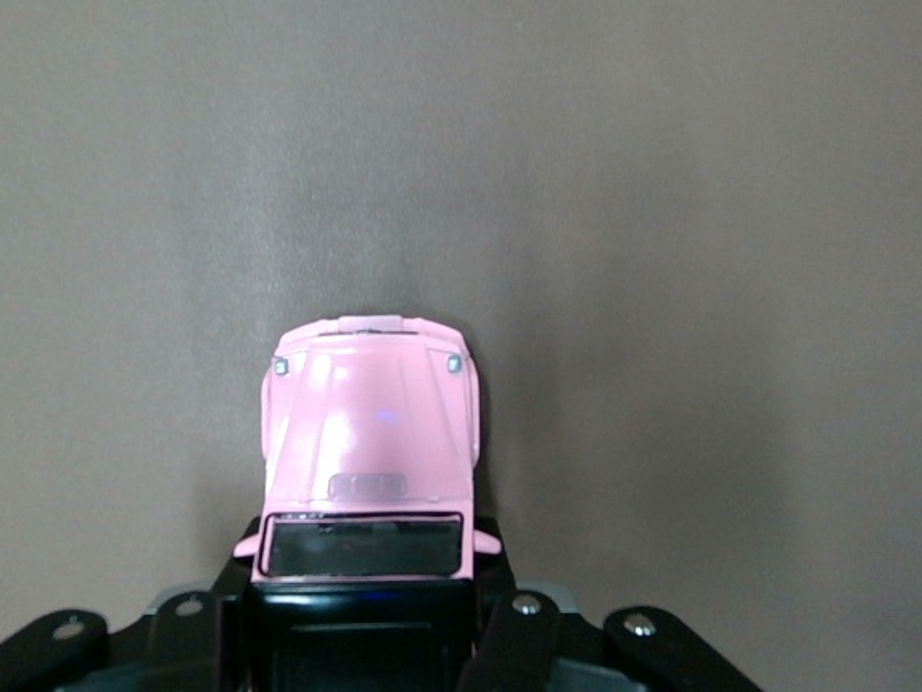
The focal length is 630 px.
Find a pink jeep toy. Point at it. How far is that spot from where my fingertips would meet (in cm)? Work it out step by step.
Where the fingertips would meet: at (372, 548), depth ≈ 16.4 cm
Pink jeep toy: at (369, 398), depth ≈ 13.7 cm
Ahead = object depth − fingertip depth = 13.7 − 16.4 = -2.7 cm
Right of the fingertips ≈ 0.1 cm
Down from the fingertips ≈ -4.4 cm
Total distance = √(ahead² + right² + down²) = √((-2.7)² + 0.1² + (-4.4)²) = 5.2 cm
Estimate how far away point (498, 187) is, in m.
0.168
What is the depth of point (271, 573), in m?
0.117
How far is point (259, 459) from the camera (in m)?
0.168
